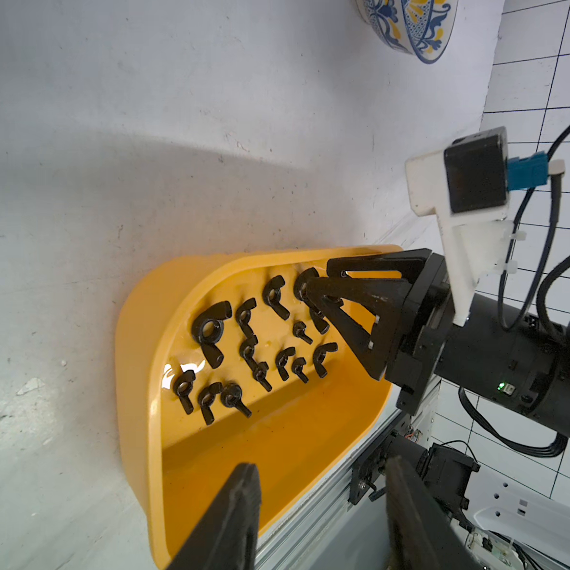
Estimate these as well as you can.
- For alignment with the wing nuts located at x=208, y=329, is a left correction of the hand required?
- Yes.
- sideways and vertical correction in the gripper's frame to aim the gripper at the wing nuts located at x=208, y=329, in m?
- Left 0.065 m / down 0.029 m.
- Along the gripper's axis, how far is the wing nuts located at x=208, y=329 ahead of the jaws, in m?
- 0.113 m.
